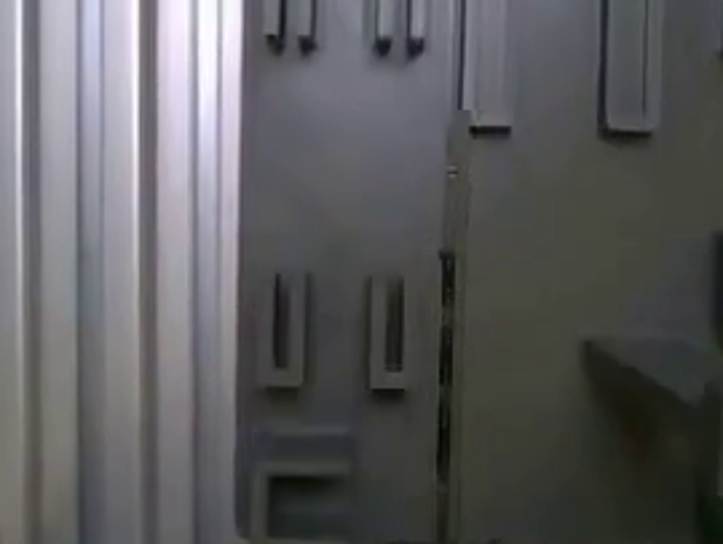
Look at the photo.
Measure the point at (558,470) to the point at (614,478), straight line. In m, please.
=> 0.020 m
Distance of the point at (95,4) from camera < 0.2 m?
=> no
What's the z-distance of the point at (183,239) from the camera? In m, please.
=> 0.359 m
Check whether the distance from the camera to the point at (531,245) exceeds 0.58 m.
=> no
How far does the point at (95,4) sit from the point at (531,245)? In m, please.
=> 0.170 m
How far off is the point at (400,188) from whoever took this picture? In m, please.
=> 0.351 m
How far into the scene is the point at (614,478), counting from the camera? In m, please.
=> 0.360 m
